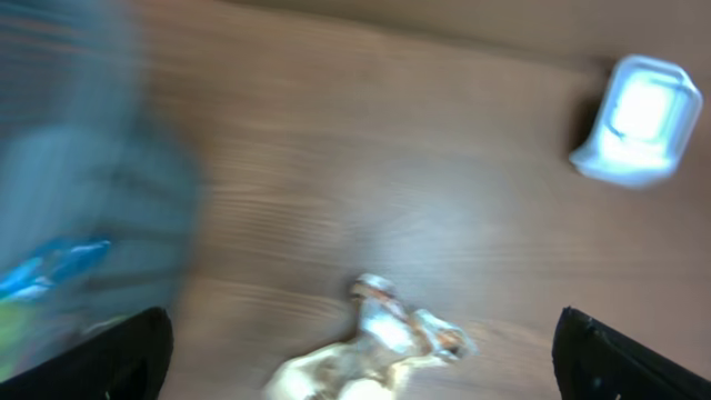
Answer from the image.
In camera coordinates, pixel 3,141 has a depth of 45.8 cm.
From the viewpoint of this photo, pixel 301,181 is 47.2 cm away.
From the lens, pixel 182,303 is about 43.8 cm away.
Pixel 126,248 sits 44.1 cm from the camera.
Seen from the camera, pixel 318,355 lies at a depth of 42.2 cm.
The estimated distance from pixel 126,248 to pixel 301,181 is 23.0 cm.
